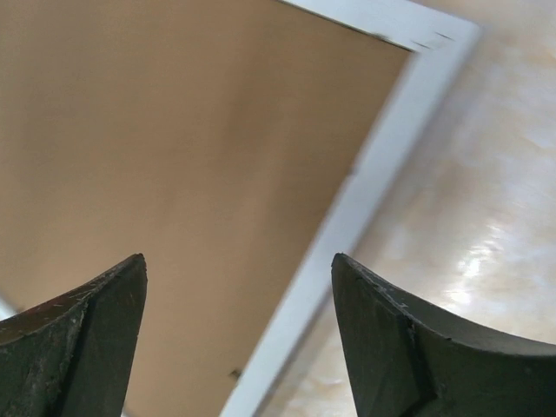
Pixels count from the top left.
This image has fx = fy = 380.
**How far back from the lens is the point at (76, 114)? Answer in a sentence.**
The point at (76, 114) appears at a camera distance of 268 mm.

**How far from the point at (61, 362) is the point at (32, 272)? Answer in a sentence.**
In the real scene, the point at (32, 272) and the point at (61, 362) are separated by 298 mm, point to point.

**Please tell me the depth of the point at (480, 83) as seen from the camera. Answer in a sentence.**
The point at (480, 83) lies at roughly 190 mm from the camera.

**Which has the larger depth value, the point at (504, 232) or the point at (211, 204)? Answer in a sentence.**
Of the point at (504, 232) and the point at (211, 204), the one with the larger depth is the point at (211, 204).

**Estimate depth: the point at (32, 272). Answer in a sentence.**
The camera's distance to the point at (32, 272) comes out to 317 mm.

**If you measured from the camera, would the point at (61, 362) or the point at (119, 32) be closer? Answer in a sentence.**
Depth-wise, of the point at (61, 362) and the point at (119, 32), the nearer is the point at (61, 362).

